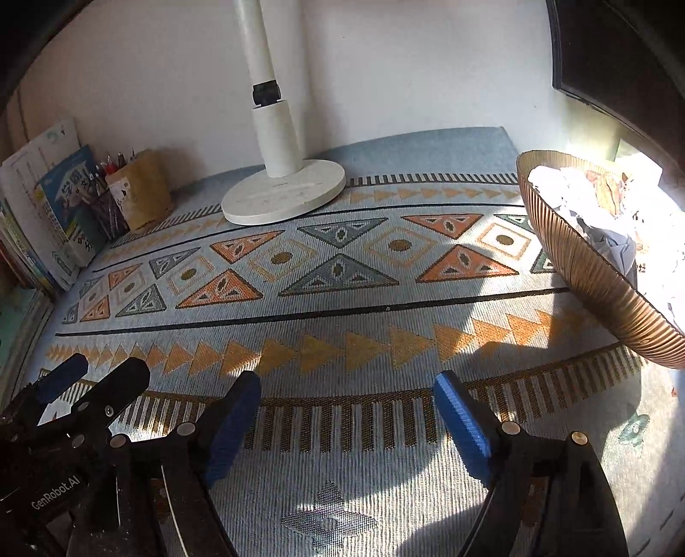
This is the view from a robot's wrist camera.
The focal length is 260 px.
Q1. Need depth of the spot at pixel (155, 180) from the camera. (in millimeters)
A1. 293 millimeters

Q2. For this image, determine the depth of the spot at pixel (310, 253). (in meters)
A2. 0.215 meters

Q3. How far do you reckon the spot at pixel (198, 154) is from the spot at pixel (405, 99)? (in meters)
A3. 0.330 meters

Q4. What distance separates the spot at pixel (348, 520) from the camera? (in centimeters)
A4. 9.0 centimeters

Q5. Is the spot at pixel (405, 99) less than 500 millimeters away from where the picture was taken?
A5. yes

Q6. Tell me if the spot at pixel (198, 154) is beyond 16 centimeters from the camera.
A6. yes

